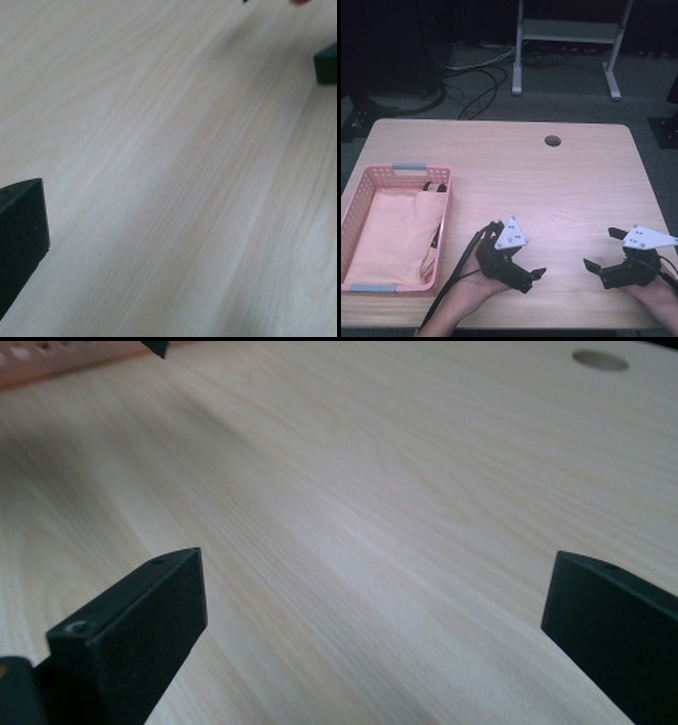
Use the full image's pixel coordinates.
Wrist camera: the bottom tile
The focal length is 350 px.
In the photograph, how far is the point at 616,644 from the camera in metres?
0.06

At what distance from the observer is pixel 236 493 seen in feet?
0.65

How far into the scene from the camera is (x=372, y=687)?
0.418ft

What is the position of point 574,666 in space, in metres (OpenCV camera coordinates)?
(0.091, 0.052, 0.133)

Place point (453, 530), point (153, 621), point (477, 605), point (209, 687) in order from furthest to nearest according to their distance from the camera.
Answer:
point (453, 530) > point (477, 605) > point (209, 687) > point (153, 621)

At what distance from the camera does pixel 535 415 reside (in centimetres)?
26.1

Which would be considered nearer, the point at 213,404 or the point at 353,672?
the point at 353,672

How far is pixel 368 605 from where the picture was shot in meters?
0.15

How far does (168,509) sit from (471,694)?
6.68 inches

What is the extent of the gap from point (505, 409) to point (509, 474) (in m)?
0.08

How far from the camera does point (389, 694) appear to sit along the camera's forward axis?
0.412 feet

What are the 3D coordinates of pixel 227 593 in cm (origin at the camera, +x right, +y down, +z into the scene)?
(-4.9, 2.7, 15.4)

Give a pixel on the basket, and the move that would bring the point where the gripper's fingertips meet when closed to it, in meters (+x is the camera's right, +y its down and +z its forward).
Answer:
(57, 362), offset (-0.230, -0.140, 0.159)

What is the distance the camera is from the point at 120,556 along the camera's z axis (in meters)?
0.17

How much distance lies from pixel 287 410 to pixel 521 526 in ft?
0.59

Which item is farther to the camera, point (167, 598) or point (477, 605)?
point (477, 605)

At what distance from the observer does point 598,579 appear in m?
0.07

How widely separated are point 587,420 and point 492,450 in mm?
94
